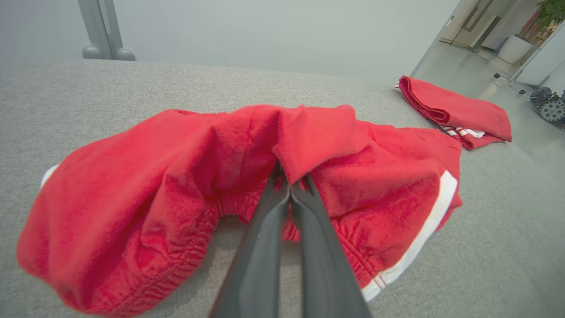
Work out which of the point at x=469, y=289 and the point at x=393, y=124 is closer to the camera. Return JSON.
=> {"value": "point at x=469, y=289"}
Please tell me the depth of the point at x=419, y=266 as seen from the camera. Answer in centimeters. Return JSON.
=> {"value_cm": 16.3}
Estimate the camera's range to the point at x=411, y=275. Answer in centimeters. Return JSON.
=> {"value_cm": 15.6}
